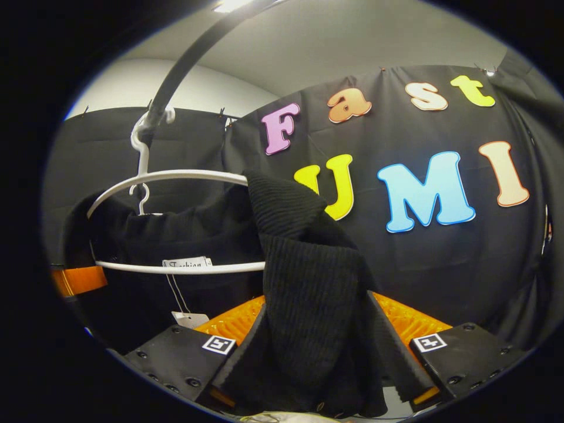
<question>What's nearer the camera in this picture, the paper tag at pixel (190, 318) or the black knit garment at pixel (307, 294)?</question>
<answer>The black knit garment is in front.</answer>
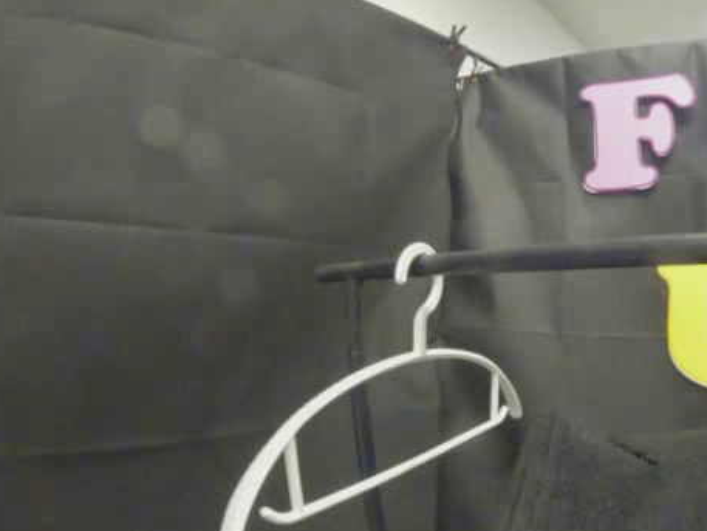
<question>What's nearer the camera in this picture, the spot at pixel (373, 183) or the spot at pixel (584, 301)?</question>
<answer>The spot at pixel (584, 301) is in front.</answer>
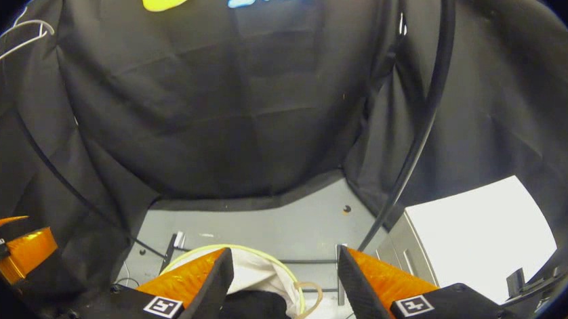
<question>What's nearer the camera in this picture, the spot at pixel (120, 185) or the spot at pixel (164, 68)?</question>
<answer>The spot at pixel (164, 68) is in front.</answer>
